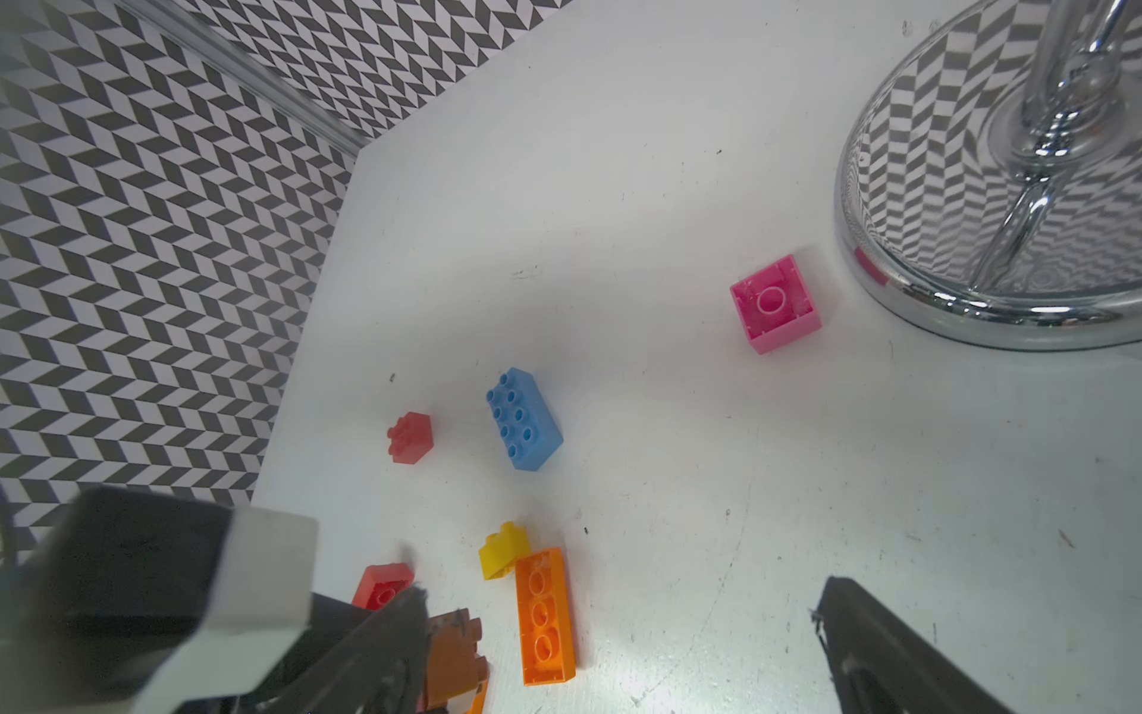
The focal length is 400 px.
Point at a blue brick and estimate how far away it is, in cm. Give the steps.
Pixel: (525, 422)
Edges: (501, 376), (543, 462)
Apparent size = √((543 − 501)² + (462 − 376)²) = 96 px
True size ≈ 6.5 cm
Depth = focal length × true size / apparent size = 400 × 6.5 / 96 = 27.1 cm
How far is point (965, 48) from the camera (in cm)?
16.3
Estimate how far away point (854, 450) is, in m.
0.170
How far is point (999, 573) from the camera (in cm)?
13.8
